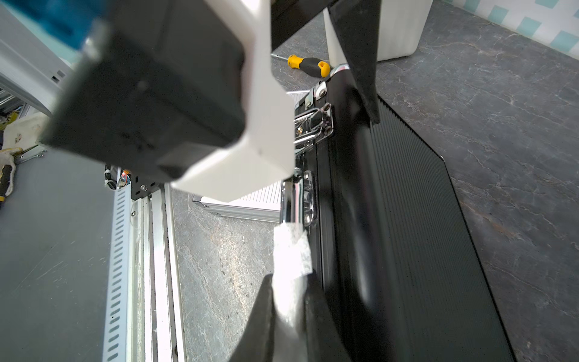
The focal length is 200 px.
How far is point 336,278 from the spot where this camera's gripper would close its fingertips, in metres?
0.025

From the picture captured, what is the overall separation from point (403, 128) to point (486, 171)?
0.193 metres

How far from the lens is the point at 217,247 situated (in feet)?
1.077

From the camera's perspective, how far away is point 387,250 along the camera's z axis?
0.305ft

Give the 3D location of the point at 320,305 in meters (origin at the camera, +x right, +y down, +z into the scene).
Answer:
(0.013, 0.043, 0.072)

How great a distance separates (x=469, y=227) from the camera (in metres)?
0.253

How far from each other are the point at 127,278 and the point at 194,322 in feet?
0.505

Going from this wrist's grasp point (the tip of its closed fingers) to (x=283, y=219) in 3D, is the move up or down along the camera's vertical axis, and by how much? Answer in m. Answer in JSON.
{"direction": "up", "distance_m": 0.033}

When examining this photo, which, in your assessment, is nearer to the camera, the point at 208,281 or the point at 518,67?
the point at 208,281

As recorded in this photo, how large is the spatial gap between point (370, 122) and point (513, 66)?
0.406m

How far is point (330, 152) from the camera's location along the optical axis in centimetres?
12.9

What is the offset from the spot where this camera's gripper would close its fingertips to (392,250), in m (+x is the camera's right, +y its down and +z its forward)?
(0.050, -0.018, 0.000)

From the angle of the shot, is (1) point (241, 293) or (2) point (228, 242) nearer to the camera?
(1) point (241, 293)

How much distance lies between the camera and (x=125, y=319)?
1.026ft

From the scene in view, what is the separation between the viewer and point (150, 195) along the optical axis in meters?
0.420

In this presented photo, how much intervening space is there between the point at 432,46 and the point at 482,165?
0.840 ft

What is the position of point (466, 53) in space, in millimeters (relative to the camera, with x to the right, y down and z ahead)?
(334, -210, 372)

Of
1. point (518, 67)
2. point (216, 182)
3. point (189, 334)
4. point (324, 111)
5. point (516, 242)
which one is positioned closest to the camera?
point (216, 182)

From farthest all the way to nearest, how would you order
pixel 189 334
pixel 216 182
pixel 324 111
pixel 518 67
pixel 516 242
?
pixel 518 67 > pixel 189 334 > pixel 516 242 > pixel 324 111 > pixel 216 182

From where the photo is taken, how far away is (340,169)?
0.118 metres

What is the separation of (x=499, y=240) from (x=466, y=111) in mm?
190

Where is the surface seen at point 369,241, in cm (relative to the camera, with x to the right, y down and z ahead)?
(3.9, 2.8, 9.3)

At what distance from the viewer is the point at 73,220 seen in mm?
440

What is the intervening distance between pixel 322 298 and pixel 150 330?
0.351 m

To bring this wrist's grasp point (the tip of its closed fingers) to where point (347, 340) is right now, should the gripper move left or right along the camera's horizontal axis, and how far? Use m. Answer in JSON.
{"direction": "right", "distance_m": 0.026}

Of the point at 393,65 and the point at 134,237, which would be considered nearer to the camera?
the point at 134,237

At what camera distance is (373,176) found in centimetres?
10.9
